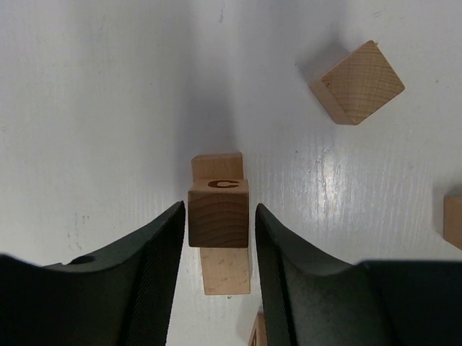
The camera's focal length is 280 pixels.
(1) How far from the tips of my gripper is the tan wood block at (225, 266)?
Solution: 47 millimeters
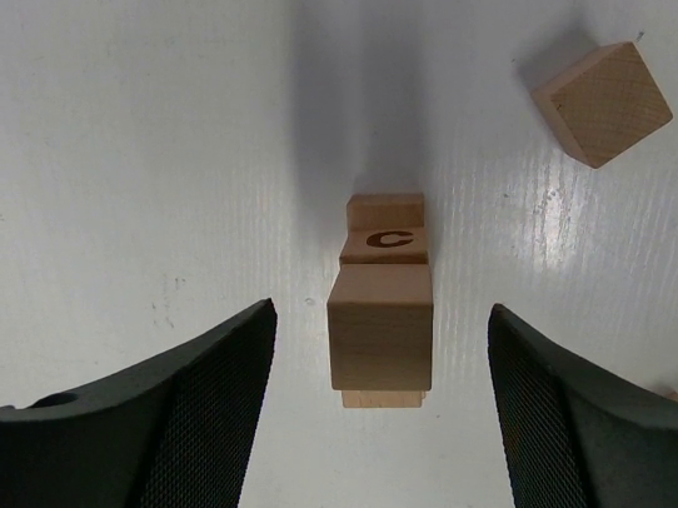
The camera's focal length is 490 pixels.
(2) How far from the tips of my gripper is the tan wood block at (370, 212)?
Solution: 51 millimeters
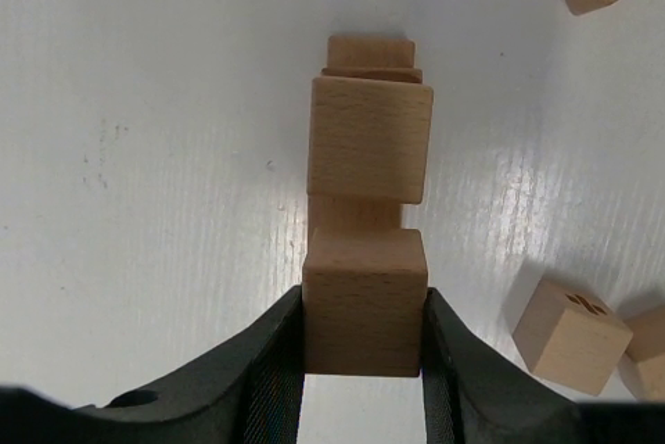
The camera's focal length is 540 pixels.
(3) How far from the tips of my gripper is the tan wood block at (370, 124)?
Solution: 47 millimeters
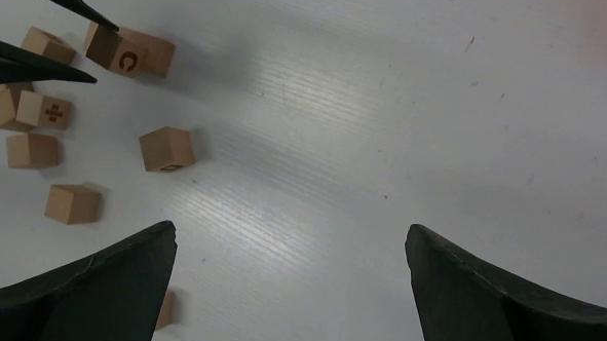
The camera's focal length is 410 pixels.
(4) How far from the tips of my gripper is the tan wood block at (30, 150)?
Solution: 339 millimeters
